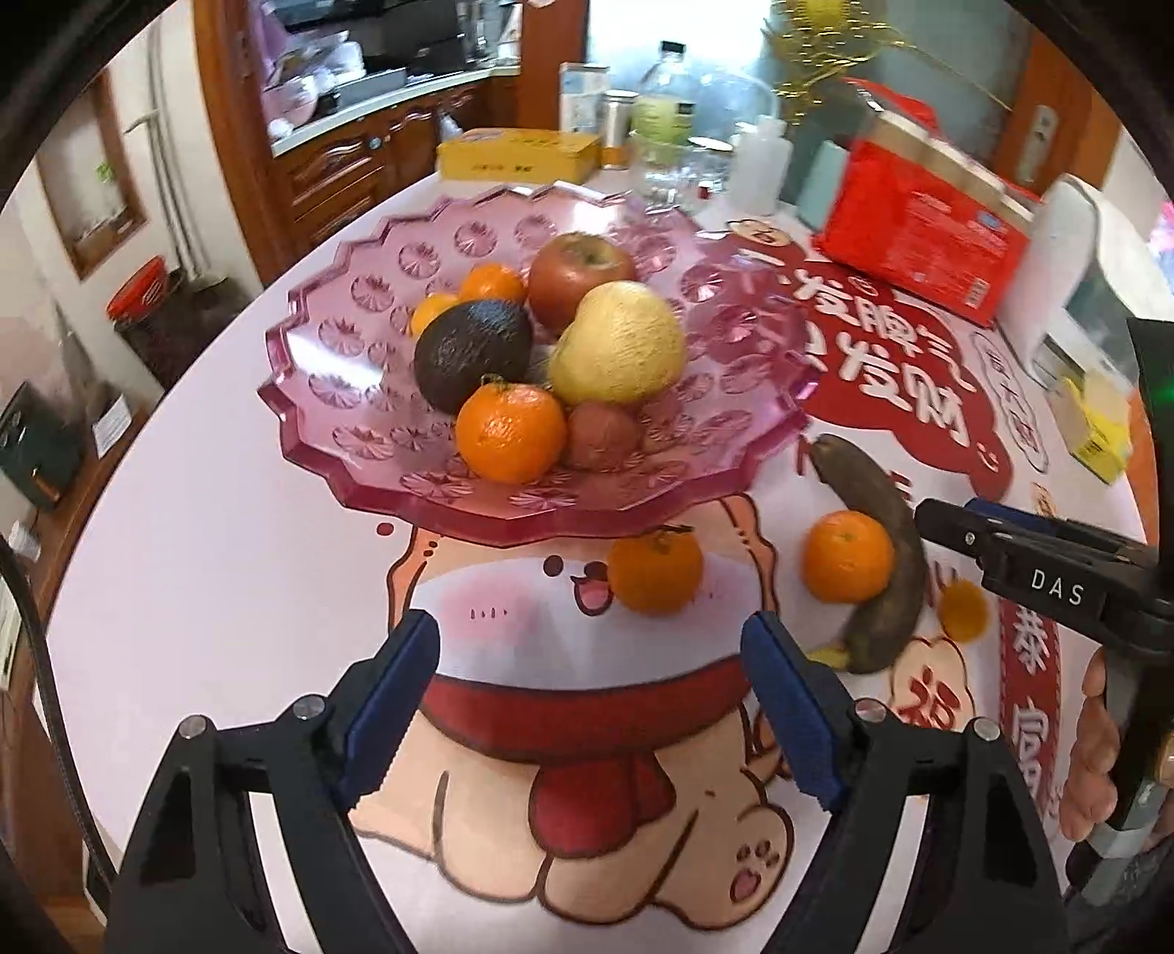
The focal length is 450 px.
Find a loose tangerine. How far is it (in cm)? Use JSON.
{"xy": [655, 571], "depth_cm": 17.0}
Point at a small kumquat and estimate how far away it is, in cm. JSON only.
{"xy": [963, 610], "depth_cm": 17.4}
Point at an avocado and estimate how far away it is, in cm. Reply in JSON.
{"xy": [470, 353], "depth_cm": 19.4}
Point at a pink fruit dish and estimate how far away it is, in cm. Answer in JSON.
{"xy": [353, 412], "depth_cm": 18.8}
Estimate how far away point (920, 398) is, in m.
0.288
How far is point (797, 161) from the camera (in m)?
0.438
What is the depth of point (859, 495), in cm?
20.9
